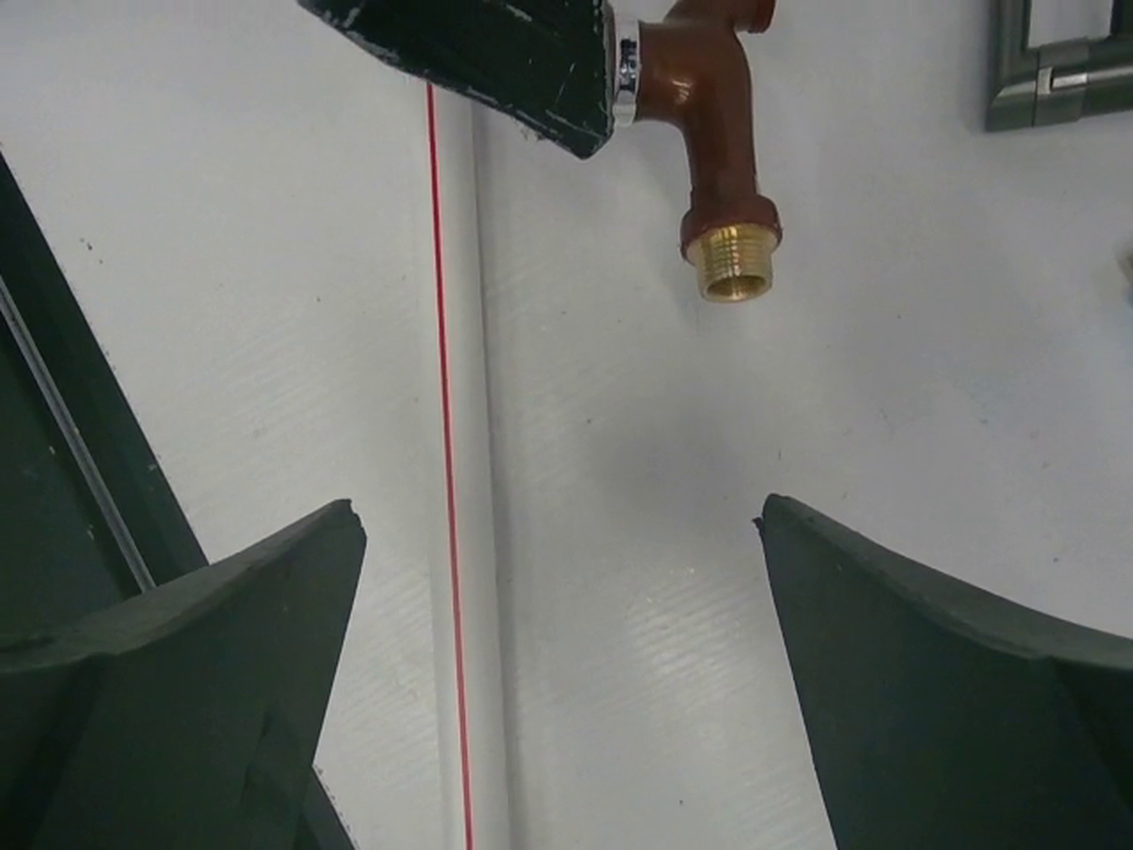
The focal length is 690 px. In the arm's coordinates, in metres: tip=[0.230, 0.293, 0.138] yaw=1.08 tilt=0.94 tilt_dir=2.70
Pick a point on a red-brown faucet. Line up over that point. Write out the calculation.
Red-brown faucet: at (691, 71)
Where the gripper would land: (586, 497)
Error right in the picture: about 0.032 m
Error up in the picture: about 0.114 m
Picture right, in the arm's axes = (cos(yaw), sin(yaw)) = (cos(1.08), sin(1.08)) = (0.471, 0.882)
Picture up, in the arm's axes = (-sin(yaw), cos(yaw)) = (-0.882, 0.471)
Move = error right * picture right + error up * picture up = 0.032 * (0.471, 0.882) + 0.114 * (-0.882, 0.471) = (-0.085, 0.082) m
New position = tip + move = (0.230, 0.293) + (-0.085, 0.082) = (0.145, 0.375) m
Distance to move = sqrt((-0.085)^2 + 0.082^2) = 0.118 m
Already lined up (within 0.02 m)? 0.118 >= 0.02, so no
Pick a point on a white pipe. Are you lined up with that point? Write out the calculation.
White pipe: at (454, 402)
Where the gripper would land: (586, 497)
Error right in the picture: about -0.052 m
Error up in the picture: about 0.037 m
Picture right, in the arm's axes = (cos(yaw), sin(yaw)) = (cos(1.08), sin(1.08)) = (0.471, 0.882)
Picture up, in the arm's axes = (-sin(yaw), cos(yaw)) = (-0.882, 0.471)
Move = error right * picture right + error up * picture up = -0.052 * (0.471, 0.882) + 0.037 * (-0.882, 0.471) = (-0.057, -0.028) m
New position = tip + move = (0.230, 0.293) + (-0.057, -0.028) = (0.173, 0.265) m
Distance to move = sqrt((-0.057)^2 + (-0.028)^2) = 0.064 m
Lined up (within 0.02 m)? 0.064 >= 0.02, so no
